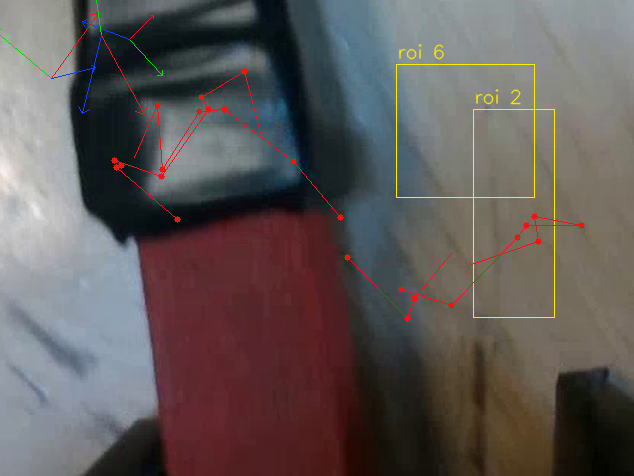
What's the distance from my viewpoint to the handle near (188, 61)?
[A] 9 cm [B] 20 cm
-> [A] 9 cm
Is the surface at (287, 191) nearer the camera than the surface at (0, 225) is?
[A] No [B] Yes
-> [B] Yes
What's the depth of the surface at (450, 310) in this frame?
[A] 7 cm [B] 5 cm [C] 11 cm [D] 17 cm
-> [C] 11 cm
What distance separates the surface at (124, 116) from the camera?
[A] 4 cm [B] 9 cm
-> [B] 9 cm
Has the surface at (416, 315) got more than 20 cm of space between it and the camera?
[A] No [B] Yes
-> [A] No
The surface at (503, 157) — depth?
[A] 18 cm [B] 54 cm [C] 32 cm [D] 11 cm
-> [D] 11 cm
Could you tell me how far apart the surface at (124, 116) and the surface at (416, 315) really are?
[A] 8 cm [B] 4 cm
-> [B] 4 cm
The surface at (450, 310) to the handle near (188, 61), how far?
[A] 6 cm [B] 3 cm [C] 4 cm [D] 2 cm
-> [C] 4 cm
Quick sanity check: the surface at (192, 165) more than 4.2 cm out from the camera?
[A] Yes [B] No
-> [A] Yes
